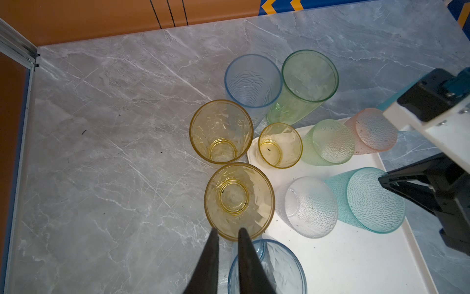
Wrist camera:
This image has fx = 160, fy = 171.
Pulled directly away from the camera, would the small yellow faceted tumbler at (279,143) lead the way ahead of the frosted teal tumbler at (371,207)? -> yes
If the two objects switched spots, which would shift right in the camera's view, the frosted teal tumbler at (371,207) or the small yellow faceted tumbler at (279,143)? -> the small yellow faceted tumbler
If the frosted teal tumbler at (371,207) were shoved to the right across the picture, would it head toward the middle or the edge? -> the edge
